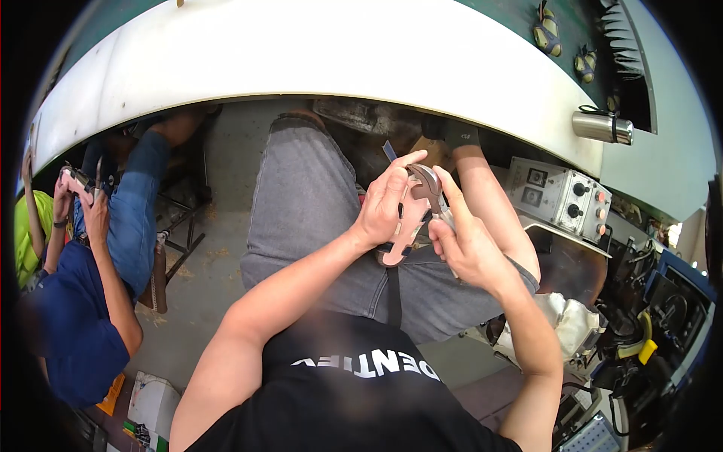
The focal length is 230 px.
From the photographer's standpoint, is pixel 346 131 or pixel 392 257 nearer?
pixel 392 257

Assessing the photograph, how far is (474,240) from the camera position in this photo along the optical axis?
0.828ft

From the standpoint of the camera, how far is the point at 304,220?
370mm

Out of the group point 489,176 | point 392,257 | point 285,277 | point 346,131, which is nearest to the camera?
point 285,277

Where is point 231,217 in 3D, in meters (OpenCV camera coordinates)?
(-0.696, -0.076, 1.013)

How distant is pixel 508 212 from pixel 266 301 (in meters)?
0.48

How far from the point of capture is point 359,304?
0.35m

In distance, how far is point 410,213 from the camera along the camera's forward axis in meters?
0.33

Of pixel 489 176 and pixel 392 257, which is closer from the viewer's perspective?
pixel 392 257

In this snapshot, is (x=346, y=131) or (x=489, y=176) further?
(x=346, y=131)

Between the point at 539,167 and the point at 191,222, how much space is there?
4.425ft

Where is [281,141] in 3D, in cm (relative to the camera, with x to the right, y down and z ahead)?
(-14.9, -15.3, 34.9)

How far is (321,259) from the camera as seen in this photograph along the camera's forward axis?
0.31 m

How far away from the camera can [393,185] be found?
0.29 meters

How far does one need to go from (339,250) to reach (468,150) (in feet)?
1.34

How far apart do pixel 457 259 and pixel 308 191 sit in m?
0.25

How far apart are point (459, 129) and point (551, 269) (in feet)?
1.64

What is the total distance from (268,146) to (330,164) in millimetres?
117

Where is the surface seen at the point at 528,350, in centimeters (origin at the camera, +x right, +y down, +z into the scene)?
(23.9, 17.8, 25.6)

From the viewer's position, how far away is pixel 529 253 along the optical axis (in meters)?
0.40

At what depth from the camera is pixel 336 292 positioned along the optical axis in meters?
0.36

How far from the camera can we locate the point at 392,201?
29.0 cm

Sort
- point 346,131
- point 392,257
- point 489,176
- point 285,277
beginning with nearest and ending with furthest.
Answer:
1. point 285,277
2. point 392,257
3. point 489,176
4. point 346,131
